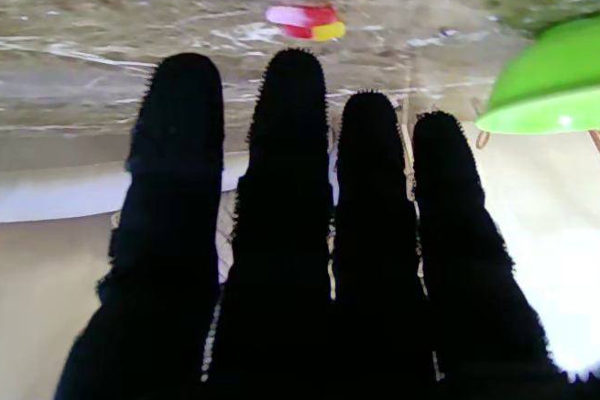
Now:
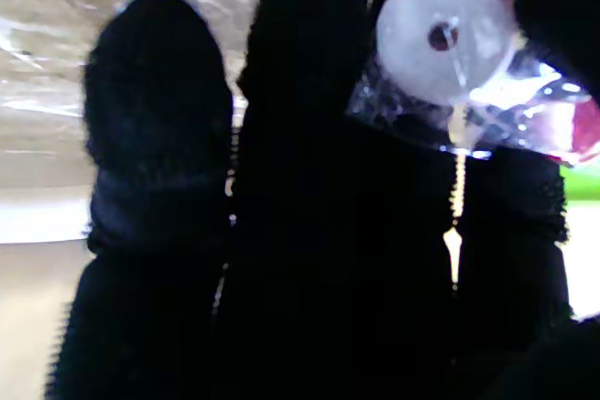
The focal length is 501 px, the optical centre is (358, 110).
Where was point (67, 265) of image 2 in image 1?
[97, 240]
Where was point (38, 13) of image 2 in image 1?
out of view
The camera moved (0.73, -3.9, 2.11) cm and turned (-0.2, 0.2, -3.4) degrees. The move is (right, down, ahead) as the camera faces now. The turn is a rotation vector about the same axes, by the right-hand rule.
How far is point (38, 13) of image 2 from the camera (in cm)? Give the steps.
Same point in image 1: out of view, so can't triangulate
Estimated depth: about 12.5 cm
